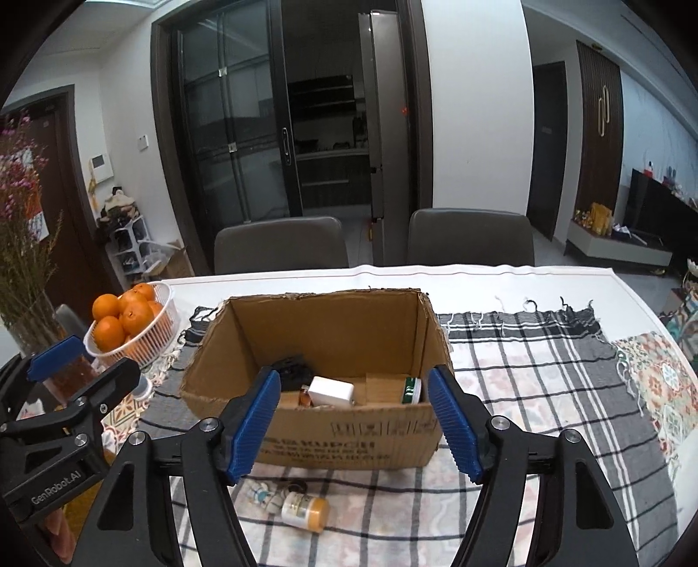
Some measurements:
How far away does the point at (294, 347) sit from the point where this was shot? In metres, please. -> By my estimate, the point at (294, 347) is 0.340m from the camera.
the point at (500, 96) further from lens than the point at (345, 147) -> Nope.
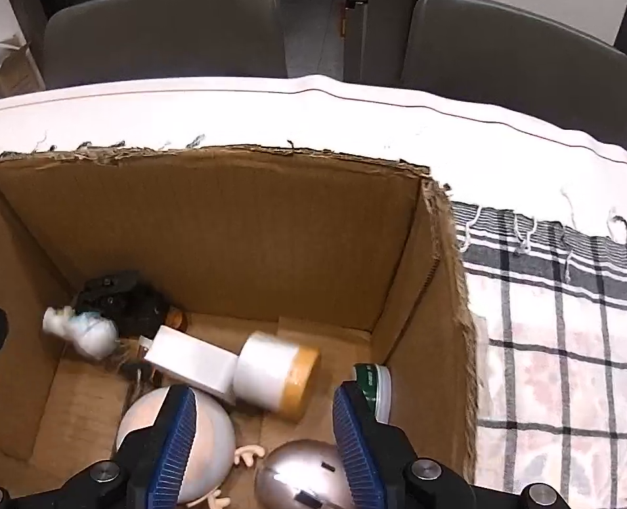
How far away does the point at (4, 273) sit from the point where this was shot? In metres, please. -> By my estimate, the point at (4, 273) is 0.185m from the camera.
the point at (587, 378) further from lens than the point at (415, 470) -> Yep.
